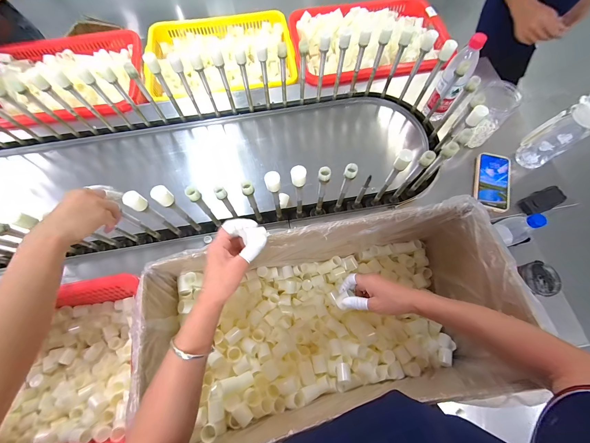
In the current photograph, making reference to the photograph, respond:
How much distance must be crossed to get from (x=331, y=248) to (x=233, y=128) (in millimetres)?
483

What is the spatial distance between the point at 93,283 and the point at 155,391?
409 mm

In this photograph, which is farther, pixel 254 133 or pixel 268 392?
pixel 254 133

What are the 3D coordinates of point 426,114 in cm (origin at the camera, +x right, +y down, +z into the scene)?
(38.5, -31.3, 74.7)

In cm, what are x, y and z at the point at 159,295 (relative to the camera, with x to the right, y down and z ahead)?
(-24.8, 13.5, 46.8)

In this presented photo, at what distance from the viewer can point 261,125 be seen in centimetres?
82.2

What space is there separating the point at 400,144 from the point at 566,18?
87.9 cm

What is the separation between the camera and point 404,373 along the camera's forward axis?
0.55 meters

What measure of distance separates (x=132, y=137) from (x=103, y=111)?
0.390 feet

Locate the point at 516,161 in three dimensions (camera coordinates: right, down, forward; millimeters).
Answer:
(619, -168, 713)

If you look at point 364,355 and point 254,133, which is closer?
point 364,355

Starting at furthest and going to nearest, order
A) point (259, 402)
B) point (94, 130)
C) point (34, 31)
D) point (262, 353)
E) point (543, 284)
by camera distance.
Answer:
1. point (34, 31)
2. point (94, 130)
3. point (543, 284)
4. point (262, 353)
5. point (259, 402)

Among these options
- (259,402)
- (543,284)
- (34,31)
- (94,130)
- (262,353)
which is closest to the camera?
(259,402)

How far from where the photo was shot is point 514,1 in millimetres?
797

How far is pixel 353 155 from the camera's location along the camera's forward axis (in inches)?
36.91

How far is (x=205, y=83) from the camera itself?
647 mm

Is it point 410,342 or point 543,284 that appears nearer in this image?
point 410,342

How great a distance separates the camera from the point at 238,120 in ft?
2.56

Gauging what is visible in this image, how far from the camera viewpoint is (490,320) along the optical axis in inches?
14.56

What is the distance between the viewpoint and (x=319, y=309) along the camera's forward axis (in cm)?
62.3

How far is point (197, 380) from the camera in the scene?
35.8 centimetres

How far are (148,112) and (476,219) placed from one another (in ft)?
2.80

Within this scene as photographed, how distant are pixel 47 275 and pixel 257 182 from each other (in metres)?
0.65
